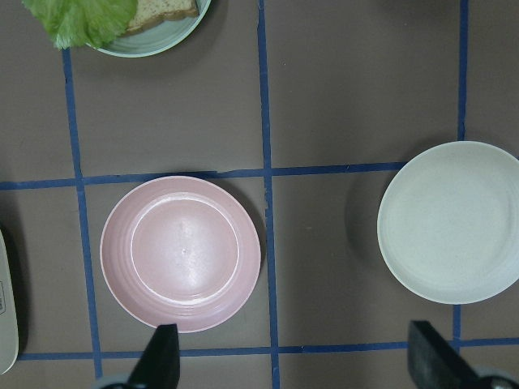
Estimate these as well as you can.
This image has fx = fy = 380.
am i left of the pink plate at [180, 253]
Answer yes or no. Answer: no
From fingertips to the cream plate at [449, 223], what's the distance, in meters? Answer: From the fingertips, the distance to the cream plate at [449, 223] comes to 0.388 m.
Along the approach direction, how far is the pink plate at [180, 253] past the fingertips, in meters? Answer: Along where the gripper points, the separation between its tips and the pink plate at [180, 253] is 0.330 m.
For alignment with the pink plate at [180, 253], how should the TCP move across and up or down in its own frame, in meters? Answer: The sideways and vertical offset from the gripper's axis to the pink plate at [180, 253] is 0.122 m to the left and 0.056 m down.
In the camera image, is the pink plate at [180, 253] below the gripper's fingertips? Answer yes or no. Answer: No.
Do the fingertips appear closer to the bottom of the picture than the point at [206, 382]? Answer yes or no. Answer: No.
